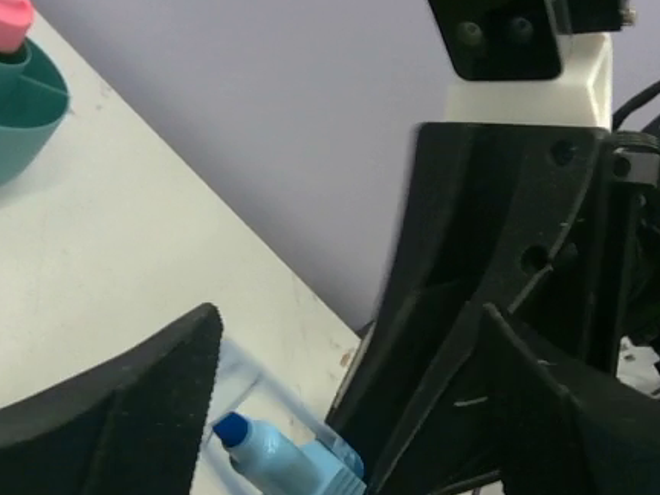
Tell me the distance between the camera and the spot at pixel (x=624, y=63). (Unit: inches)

24.2

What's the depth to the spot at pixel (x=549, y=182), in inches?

6.5

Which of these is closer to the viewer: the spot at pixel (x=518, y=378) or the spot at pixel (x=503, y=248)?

spot at pixel (x=518, y=378)

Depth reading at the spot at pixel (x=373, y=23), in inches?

26.9

